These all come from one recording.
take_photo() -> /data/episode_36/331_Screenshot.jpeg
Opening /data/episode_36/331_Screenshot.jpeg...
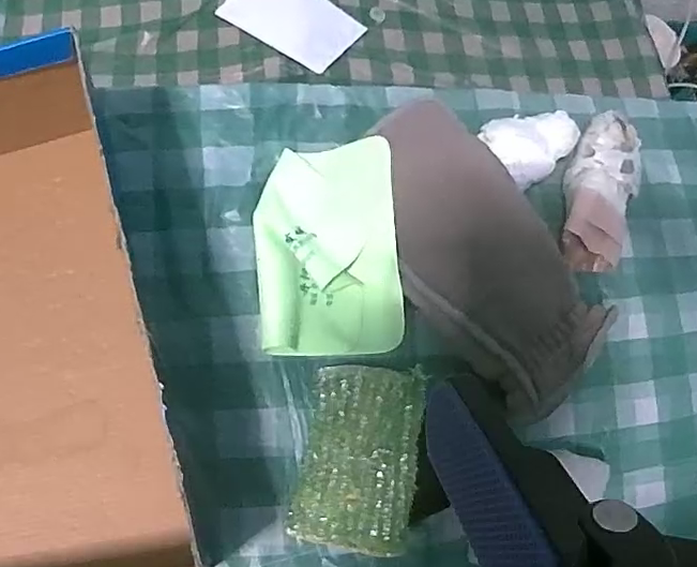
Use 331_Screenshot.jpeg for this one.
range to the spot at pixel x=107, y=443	368 mm
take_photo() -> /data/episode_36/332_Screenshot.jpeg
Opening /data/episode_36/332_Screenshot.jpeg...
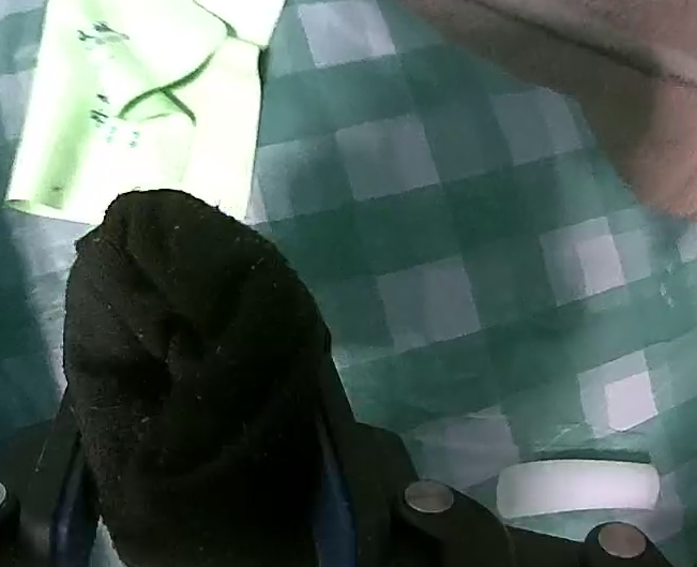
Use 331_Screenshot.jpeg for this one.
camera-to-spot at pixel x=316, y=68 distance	834 mm
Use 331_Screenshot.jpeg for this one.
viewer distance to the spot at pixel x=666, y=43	1117 mm
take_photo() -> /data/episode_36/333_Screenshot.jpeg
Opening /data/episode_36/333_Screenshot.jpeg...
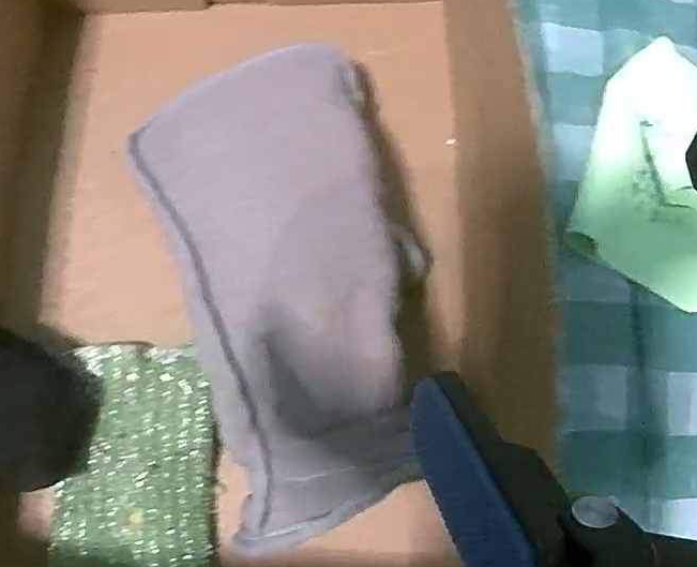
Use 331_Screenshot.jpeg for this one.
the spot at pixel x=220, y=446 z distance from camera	382 mm
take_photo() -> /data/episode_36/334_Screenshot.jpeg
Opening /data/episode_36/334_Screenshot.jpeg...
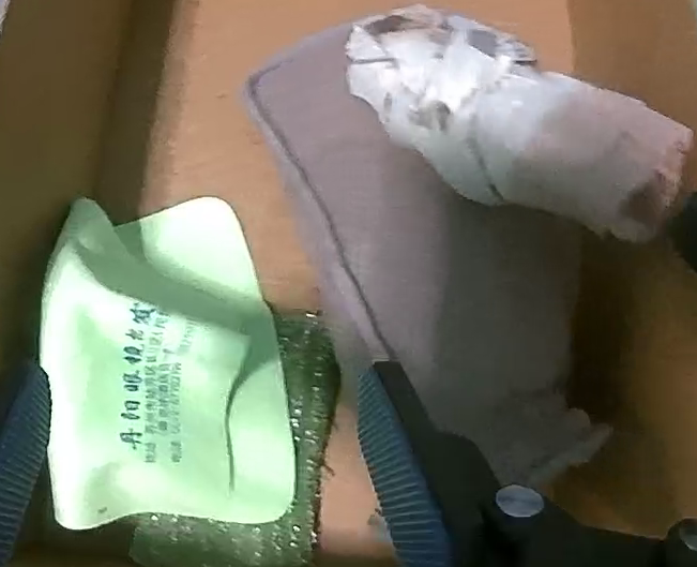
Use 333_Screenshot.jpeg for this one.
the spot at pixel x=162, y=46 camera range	320 mm
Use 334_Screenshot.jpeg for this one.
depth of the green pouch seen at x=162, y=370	225 mm
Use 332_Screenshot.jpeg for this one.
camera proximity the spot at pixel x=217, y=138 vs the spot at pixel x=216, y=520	the spot at pixel x=216, y=520
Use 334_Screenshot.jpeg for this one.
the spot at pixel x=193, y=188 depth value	278 mm
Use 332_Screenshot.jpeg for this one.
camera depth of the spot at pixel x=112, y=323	97 mm
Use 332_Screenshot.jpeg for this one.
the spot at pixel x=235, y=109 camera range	249 mm
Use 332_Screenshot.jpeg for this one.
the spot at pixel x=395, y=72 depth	265 mm
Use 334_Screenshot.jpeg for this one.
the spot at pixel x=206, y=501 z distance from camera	234 mm
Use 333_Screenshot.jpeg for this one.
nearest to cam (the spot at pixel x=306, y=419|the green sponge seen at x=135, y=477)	the spot at pixel x=306, y=419
